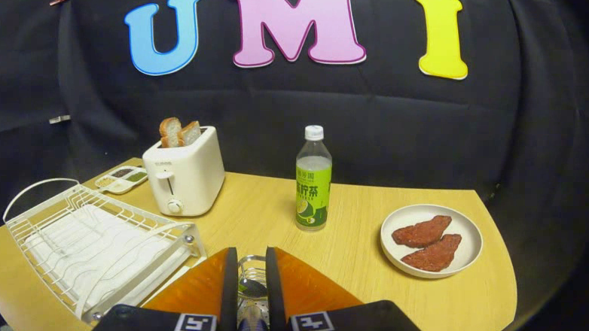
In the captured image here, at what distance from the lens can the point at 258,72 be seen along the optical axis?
611mm

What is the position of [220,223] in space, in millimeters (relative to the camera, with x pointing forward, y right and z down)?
(484, -150, 140)

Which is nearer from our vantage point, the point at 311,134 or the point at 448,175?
the point at 311,134

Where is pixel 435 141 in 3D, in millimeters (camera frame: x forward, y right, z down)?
(626, 412, -71)

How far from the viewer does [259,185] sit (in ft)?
2.08

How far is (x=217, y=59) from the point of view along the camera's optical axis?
1.987ft

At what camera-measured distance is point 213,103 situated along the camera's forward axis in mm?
669

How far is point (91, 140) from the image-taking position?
31.63 inches

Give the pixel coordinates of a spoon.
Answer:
(252, 313)

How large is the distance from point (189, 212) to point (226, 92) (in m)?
0.40

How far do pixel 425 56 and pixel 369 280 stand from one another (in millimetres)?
611

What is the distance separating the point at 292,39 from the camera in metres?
0.56

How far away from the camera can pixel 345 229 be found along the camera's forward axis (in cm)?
45.4

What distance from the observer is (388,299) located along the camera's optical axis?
0.29 metres

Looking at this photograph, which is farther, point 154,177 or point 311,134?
point 154,177

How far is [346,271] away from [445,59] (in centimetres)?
63.6

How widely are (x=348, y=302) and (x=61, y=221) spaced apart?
66.4 centimetres

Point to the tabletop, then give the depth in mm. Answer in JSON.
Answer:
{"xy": [248, 215], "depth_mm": 511}
